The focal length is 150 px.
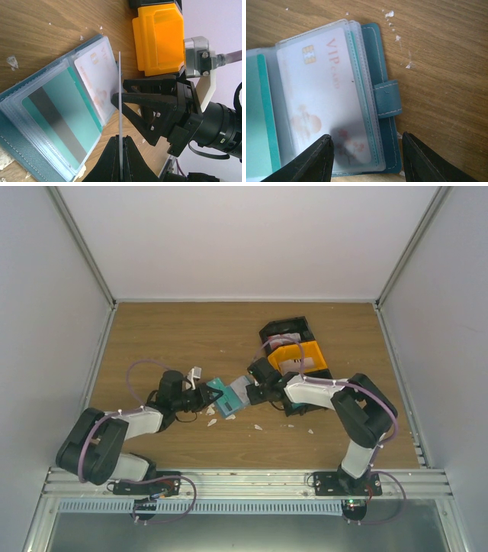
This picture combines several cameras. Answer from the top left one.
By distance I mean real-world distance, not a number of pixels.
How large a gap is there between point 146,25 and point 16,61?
0.214m

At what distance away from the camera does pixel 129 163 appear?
6.1 centimetres

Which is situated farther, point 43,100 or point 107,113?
point 107,113

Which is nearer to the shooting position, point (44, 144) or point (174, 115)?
point (44, 144)

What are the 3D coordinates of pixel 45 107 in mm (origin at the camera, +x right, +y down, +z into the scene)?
(-59, 12, 116)

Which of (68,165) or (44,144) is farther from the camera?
(68,165)

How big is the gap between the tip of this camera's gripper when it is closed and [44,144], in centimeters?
6.5

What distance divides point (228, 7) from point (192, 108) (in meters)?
0.675

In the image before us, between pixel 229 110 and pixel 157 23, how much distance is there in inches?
11.24

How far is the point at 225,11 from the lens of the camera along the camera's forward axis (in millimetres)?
605

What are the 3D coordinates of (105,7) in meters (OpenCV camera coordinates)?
(-0.022, -0.123, 0.213)

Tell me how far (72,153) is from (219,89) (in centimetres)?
67.6

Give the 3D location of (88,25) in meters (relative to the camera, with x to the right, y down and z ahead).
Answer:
(-0.039, -0.082, 0.181)

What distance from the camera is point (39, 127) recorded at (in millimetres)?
113

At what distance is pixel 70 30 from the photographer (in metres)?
0.155

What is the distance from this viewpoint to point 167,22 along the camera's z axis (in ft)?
1.244

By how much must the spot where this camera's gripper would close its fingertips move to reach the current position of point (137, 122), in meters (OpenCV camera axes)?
(0.020, 0.004, 0.094)

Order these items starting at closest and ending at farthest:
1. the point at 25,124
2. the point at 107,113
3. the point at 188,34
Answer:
1. the point at 25,124
2. the point at 107,113
3. the point at 188,34

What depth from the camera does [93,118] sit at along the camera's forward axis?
0.542 feet

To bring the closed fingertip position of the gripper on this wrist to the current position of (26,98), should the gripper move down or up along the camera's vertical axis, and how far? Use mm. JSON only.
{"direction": "up", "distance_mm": 30}

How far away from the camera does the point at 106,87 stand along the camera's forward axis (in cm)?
18.6

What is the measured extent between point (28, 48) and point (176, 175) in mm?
510

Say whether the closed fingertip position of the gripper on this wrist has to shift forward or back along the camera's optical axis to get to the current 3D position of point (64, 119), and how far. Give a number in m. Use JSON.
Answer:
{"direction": "forward", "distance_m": 0.036}

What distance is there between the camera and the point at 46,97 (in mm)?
117

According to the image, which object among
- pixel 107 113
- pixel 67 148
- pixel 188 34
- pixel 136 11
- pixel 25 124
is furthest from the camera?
pixel 188 34

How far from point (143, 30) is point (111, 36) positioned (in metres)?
0.067

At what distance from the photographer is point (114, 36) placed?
23.3 cm
